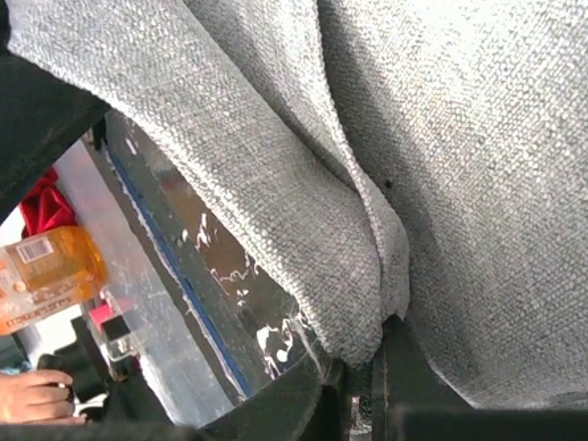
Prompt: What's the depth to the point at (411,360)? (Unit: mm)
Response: Close to 104 millimetres.

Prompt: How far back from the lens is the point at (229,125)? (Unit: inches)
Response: Roughly 5.6 inches from the viewpoint.

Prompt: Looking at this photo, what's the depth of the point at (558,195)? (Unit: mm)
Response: Estimated at 97 millimetres.

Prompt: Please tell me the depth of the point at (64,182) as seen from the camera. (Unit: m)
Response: Looks like 0.714 metres.

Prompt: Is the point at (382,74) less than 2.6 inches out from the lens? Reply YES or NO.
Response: NO

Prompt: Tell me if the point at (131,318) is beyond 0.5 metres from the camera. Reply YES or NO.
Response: YES

